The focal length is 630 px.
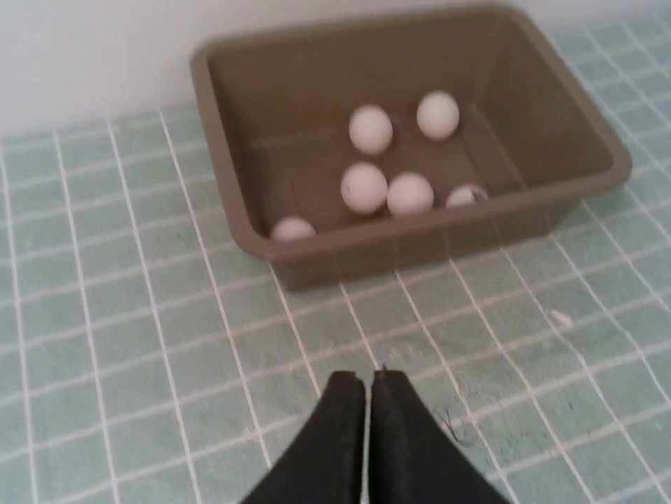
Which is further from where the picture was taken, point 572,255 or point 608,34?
point 608,34

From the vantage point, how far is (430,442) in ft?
0.288

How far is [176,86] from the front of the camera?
60.7 centimetres

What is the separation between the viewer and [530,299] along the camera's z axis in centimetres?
50.4

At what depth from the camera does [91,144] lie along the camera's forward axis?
1.923ft

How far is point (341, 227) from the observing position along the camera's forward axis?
542 millimetres

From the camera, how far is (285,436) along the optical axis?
0.423 m

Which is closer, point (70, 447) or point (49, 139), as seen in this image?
point (70, 447)

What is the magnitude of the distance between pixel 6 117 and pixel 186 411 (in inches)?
13.10

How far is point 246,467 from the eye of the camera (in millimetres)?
409

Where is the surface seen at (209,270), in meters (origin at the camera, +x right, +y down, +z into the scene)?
(-0.100, 0.015, 0.505)

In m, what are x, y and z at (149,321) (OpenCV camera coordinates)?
(-0.137, 0.052, 0.473)

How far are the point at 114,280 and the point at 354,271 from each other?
18.5 cm

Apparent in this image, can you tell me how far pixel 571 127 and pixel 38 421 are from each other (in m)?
0.459

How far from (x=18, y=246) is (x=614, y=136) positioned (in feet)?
1.576

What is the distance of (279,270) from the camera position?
17.88 inches

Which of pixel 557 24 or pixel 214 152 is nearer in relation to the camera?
pixel 214 152

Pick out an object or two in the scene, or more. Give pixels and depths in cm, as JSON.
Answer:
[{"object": "bin", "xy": [395, 248], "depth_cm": 46.8}]
